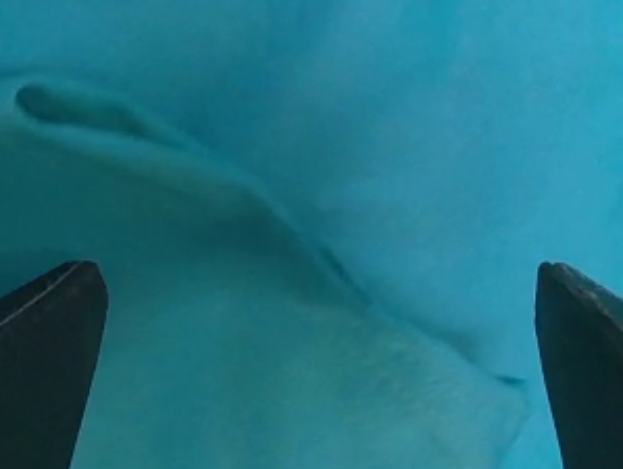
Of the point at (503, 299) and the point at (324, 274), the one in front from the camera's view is the point at (324, 274).
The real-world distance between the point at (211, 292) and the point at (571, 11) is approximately 0.104 meters.
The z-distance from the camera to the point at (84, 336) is 0.142 meters.
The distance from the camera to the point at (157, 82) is 0.151 meters.
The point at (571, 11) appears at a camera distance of 0.182 meters.
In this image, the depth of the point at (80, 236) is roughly 0.152 meters.
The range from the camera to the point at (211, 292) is 0.167 meters.
